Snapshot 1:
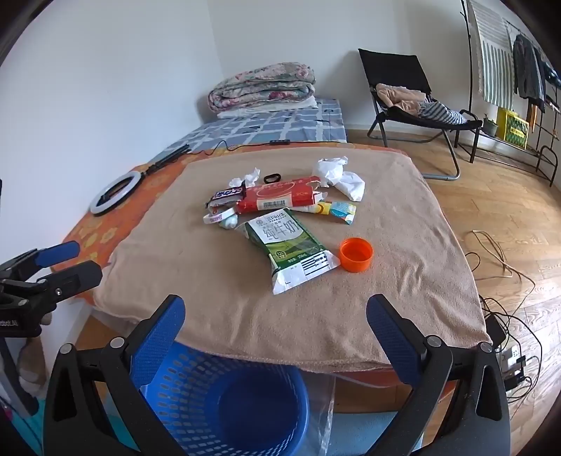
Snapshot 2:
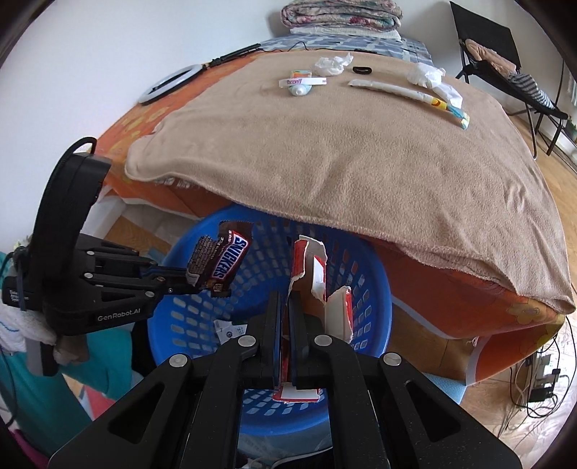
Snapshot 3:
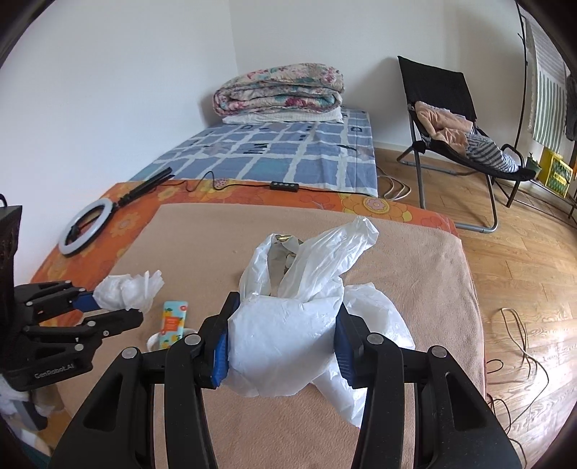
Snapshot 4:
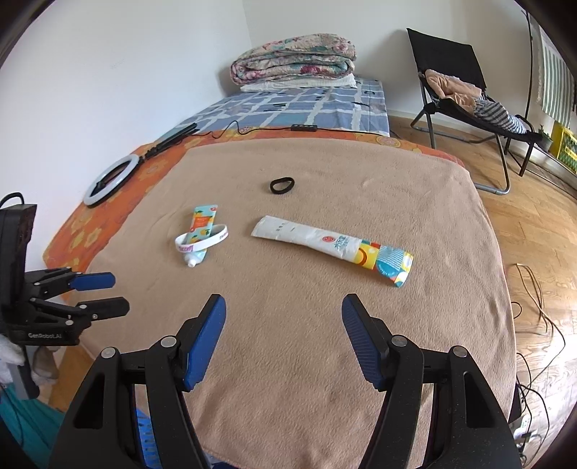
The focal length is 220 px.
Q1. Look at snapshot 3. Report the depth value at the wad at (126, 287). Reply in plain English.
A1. The wad at (126, 287) lies at roughly 0.121 meters from the camera.

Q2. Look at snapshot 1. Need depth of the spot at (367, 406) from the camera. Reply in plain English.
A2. The depth of the spot at (367, 406) is 0.334 meters.

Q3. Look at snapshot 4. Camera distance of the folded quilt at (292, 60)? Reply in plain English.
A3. From the lens, the folded quilt at (292, 60) is about 0.904 meters away.

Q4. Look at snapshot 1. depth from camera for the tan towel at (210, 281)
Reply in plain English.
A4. Looking through the camera, the tan towel at (210, 281) is about 0.292 meters away.

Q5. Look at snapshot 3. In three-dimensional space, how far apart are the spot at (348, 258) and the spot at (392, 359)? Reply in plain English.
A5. The actual distance between the spot at (348, 258) and the spot at (392, 359) is close to 0.059 meters.

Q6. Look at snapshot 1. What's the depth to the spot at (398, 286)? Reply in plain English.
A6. The picture puts the spot at (398, 286) at a depth of 0.241 meters.

